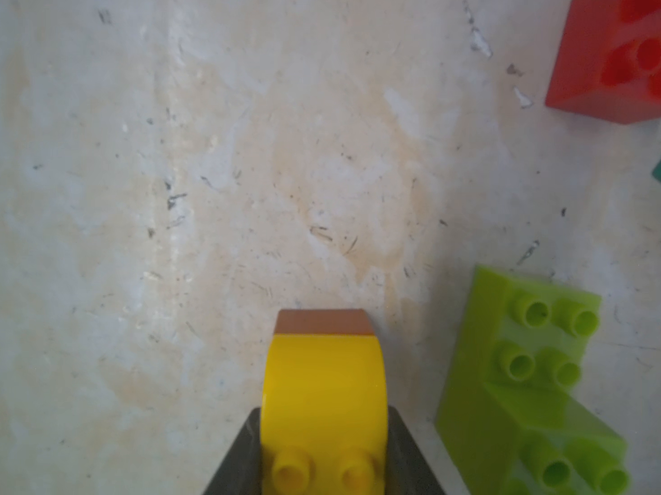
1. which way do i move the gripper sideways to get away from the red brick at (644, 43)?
left
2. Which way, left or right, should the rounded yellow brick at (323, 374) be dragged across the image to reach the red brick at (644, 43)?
right
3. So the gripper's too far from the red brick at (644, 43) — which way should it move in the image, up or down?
up
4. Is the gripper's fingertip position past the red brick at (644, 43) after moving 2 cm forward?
no
